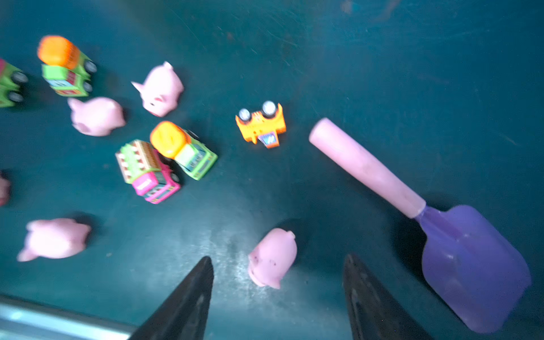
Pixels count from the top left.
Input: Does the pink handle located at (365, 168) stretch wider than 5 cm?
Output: no
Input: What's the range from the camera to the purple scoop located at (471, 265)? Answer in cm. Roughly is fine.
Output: 14 cm
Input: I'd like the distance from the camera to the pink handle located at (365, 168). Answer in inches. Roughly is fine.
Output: 6 in
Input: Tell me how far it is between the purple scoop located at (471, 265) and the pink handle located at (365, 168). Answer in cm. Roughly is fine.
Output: 10 cm
